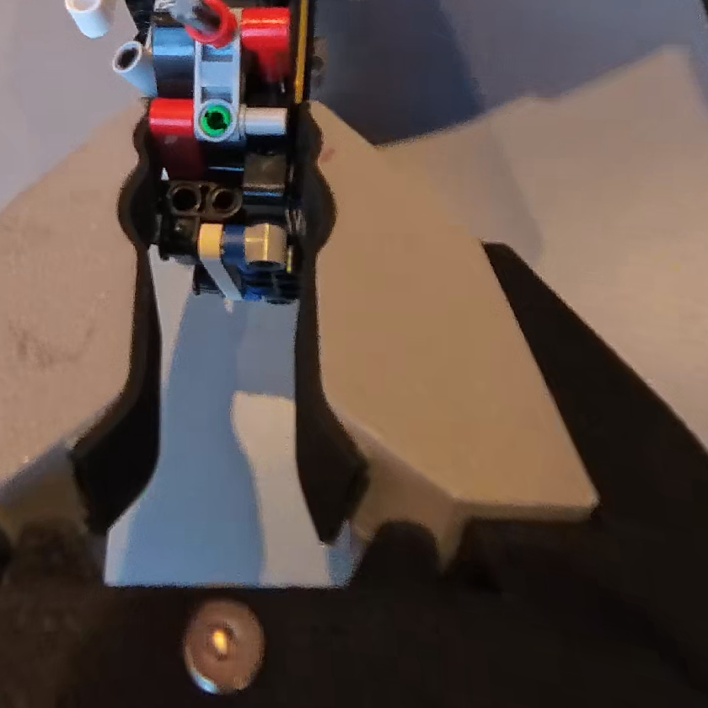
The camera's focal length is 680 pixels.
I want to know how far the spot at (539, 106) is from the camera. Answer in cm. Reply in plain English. The depth of the spot at (539, 106) is 22.1 cm.
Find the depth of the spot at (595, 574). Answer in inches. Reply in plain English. The estimated depth of the spot at (595, 574) from the camera is 2.7 in.
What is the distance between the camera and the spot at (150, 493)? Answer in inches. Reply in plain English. The z-distance from the camera to the spot at (150, 493) is 7.9 in.
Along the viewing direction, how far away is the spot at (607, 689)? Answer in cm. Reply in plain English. The camera sees the spot at (607, 689) at a depth of 5.9 cm.
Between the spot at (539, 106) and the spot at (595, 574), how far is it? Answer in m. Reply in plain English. A straight line from the spot at (595, 574) to the spot at (539, 106) would be 0.186 m long.
